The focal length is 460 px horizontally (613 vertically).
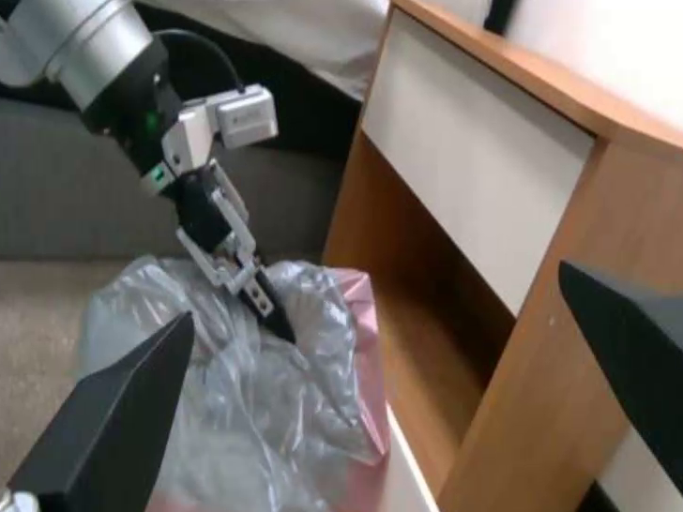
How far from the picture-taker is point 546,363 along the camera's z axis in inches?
19.34

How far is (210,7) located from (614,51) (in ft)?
2.02

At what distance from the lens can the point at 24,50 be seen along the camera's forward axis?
0.30 m

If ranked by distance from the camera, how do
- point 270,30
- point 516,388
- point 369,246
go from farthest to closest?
point 369,246, point 270,30, point 516,388

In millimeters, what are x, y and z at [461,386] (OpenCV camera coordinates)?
(190, 156, 727)

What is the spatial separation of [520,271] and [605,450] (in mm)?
359

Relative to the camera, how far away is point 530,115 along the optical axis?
0.44 m

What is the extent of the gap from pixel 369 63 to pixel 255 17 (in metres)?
0.20

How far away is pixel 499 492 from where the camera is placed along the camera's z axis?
581mm

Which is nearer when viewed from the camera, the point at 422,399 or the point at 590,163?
the point at 590,163

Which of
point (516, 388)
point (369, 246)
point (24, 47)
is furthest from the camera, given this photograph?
point (369, 246)

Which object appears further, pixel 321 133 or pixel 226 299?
pixel 321 133

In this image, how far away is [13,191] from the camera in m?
0.66

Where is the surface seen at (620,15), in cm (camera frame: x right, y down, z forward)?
(43.6, -28.2, 68.9)

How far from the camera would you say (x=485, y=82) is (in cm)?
49.1

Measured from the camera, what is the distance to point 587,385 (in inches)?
21.81

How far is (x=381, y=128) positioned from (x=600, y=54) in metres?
0.38

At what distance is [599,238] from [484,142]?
135 millimetres

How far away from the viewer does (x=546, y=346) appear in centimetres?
47.8

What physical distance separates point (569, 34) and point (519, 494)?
1.872 ft

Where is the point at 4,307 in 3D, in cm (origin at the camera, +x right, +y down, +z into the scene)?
(-47.1, 5.3, 64.0)

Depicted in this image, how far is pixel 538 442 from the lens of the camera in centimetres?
56.5

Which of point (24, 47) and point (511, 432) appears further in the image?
point (511, 432)
